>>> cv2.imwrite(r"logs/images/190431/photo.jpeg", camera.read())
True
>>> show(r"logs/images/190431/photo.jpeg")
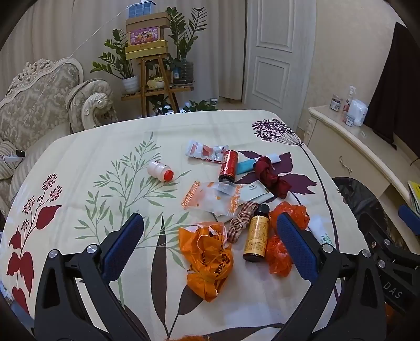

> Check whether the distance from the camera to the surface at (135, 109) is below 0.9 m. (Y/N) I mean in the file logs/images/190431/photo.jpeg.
N
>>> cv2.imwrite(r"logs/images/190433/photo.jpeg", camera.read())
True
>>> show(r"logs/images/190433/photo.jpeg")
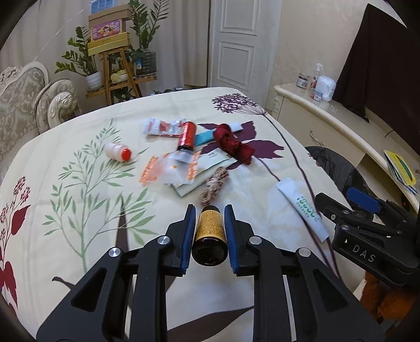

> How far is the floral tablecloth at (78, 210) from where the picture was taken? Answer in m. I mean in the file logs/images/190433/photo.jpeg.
0.152 m
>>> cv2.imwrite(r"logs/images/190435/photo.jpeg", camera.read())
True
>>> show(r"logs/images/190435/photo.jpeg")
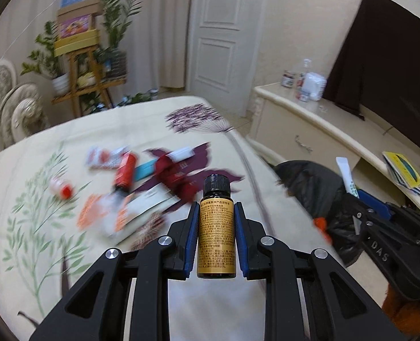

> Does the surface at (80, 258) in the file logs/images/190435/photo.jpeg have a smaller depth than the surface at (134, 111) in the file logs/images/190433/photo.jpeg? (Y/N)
Y
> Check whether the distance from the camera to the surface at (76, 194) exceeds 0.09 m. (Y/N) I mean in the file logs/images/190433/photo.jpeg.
Y
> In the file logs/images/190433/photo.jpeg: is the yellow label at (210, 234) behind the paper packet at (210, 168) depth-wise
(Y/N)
N
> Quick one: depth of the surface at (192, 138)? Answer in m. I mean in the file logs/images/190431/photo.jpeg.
0.324 m
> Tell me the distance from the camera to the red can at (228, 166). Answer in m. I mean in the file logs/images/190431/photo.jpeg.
0.235 m
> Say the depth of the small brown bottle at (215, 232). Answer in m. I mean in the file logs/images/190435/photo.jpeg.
0.099 m
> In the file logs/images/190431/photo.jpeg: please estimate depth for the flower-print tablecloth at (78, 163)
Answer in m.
0.277 m
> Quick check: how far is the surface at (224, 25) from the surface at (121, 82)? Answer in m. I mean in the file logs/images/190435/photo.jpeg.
1.095 m
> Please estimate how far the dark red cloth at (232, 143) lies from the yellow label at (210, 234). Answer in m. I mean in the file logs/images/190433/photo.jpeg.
0.149 m
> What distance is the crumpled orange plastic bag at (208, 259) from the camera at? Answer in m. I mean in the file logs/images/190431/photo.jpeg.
0.135 m
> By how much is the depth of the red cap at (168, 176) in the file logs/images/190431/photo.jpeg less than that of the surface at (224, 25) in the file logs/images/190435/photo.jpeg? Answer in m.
1.007 m
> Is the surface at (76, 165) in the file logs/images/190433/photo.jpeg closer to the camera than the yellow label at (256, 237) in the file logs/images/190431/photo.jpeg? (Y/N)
N
